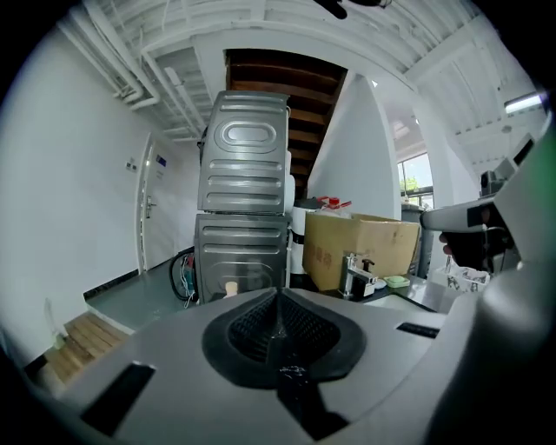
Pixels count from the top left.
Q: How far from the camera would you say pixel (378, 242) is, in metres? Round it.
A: About 0.48 m.
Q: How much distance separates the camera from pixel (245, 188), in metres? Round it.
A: Depth: 0.66 m.
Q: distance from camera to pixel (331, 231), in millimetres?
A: I'd say 623 mm.
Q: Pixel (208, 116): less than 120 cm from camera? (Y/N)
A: N.
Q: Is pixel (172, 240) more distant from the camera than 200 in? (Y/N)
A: N.
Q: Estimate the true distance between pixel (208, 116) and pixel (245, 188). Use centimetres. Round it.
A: They're about 203 cm apart.
